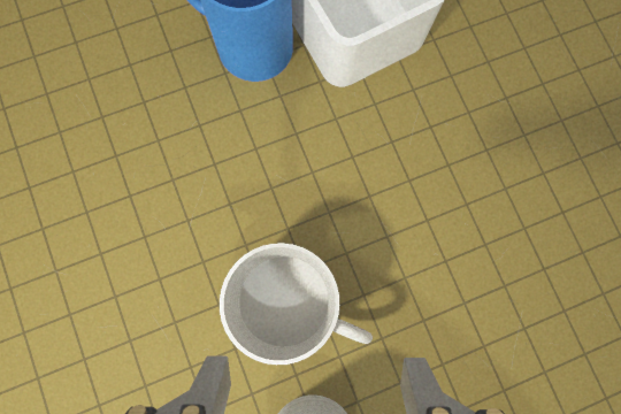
Q: how far are the fingertips from the bin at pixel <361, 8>?
Answer:
about 42.1 cm
What move in the plane perpendicular to the gripper's axis makes the tool tip face the mug at pixel <250, 30> head-on?
Answer:
left 5.7 cm, then up 10.2 cm
I need to center on the mug at pixel <282, 305>. Shift left or right?
Answer:
left
Relative to my gripper, is the spot at pixel <215, 253> on the left or the right?
Answer:
left
Quick check: fingertips to the mug at pixel <282, 305>, along the approach axis, how far?
Answer:
about 21.4 cm
Is the mug at pixel <250, 30> still farther away than 50 cm along the line the tool tip is pointing?
Answer:
no
Which way must you shift to be aligned with the spot at pixel <22, 346>: left or right?
Answer:
left
